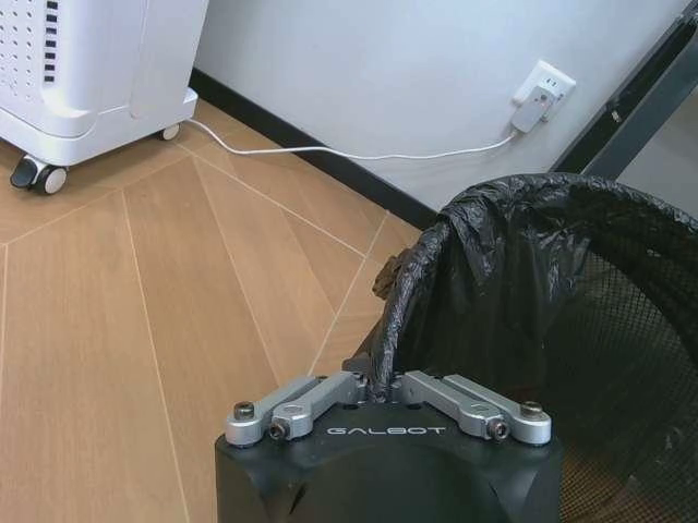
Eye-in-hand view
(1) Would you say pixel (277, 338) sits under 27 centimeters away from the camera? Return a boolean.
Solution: False
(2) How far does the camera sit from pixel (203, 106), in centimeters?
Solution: The depth is 100 centimeters.
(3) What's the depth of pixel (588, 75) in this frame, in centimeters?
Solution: Pixel (588, 75) sits about 81 centimeters away.
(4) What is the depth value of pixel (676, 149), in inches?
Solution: Maybe 33 inches.
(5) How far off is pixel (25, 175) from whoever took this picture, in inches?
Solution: Roughly 22 inches from the viewpoint.
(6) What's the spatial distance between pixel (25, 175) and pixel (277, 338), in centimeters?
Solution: That's roughly 40 centimeters.
